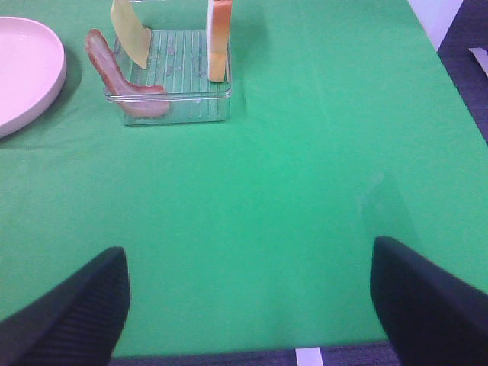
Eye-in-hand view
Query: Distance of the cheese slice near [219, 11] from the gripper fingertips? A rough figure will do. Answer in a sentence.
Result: Distance is 328 mm.
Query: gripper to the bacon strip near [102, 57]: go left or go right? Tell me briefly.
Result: From what I can see, left.
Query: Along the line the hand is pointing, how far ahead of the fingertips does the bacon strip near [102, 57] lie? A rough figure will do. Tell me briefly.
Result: Close to 308 mm.
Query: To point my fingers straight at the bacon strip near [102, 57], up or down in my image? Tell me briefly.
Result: Up in the wrist-cam view.
